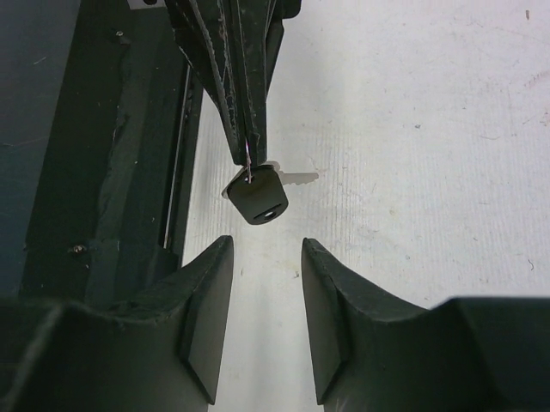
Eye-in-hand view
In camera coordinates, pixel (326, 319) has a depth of 0.09 m.
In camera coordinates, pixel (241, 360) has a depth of 0.29 m.
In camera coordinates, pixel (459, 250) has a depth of 0.31 m.
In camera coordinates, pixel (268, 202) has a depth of 0.13 m.
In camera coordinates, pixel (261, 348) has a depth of 0.29 m.
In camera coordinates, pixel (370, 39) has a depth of 0.37 m.
